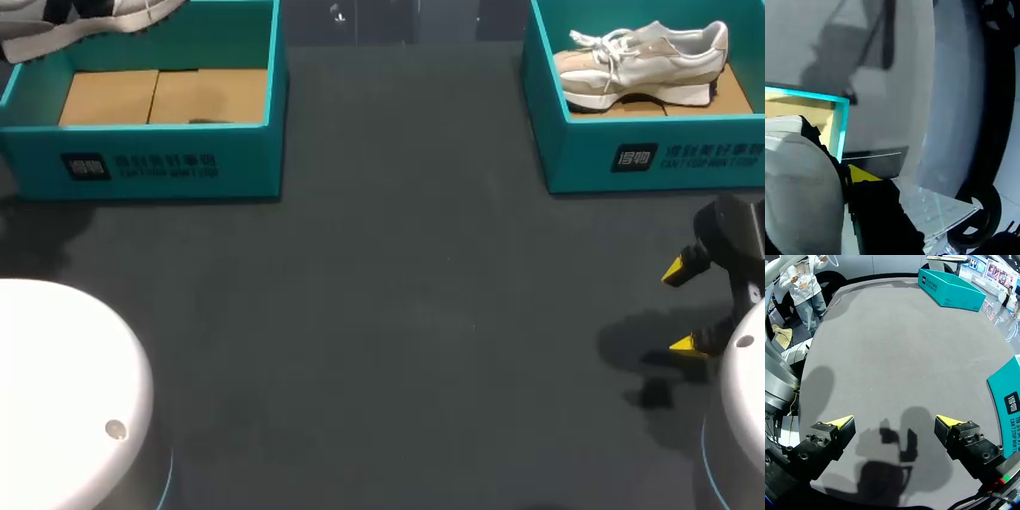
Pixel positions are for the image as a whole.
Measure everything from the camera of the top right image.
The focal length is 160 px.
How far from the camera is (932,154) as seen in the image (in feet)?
4.458

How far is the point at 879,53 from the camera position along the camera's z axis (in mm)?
372

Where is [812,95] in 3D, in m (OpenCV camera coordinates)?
(-0.115, -0.047, 0.206)

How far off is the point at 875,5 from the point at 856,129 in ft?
1.138

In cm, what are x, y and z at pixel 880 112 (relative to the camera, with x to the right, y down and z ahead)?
(-3.1, -3.8, 40.8)

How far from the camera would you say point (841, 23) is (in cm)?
31.3

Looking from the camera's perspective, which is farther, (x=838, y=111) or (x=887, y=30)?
(x=887, y=30)

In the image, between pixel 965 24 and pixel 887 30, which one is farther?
pixel 965 24

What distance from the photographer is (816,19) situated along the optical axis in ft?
0.927

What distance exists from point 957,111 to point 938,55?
0.526 metres

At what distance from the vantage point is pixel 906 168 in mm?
490

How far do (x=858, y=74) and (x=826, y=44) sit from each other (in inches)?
4.30

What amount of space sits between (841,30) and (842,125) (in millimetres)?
251

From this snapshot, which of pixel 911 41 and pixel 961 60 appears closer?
pixel 911 41

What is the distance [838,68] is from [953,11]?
5.255ft

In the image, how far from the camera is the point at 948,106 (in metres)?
1.327

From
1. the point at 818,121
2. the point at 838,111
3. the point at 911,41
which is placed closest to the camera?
the point at 838,111

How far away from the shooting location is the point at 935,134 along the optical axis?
1.318 m

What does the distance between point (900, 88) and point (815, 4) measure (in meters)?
0.323

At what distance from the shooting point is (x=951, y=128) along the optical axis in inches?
54.81

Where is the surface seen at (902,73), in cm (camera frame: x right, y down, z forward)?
(3.3, -14.3, 41.4)

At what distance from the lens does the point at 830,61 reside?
1.065 ft

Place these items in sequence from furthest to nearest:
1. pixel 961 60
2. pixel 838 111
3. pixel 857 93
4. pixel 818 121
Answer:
pixel 961 60 → pixel 857 93 → pixel 818 121 → pixel 838 111
